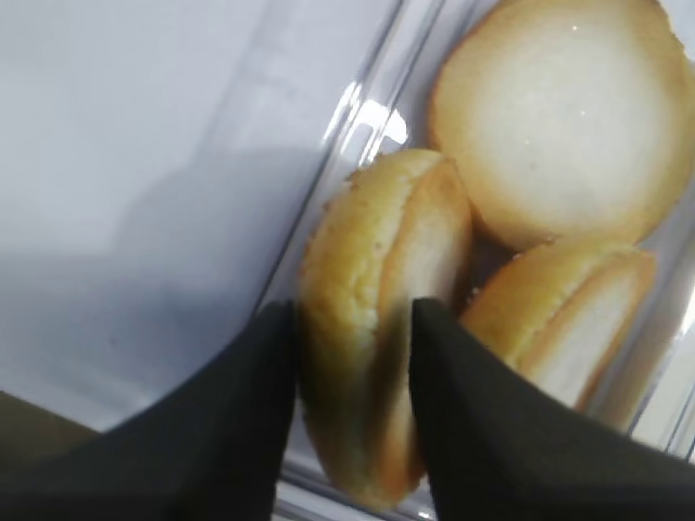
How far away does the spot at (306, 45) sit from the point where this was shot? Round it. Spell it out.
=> Nineteen centimetres
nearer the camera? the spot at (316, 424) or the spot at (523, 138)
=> The spot at (316, 424)
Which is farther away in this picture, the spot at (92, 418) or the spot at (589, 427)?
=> The spot at (92, 418)
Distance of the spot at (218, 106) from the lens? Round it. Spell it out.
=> Nineteen centimetres
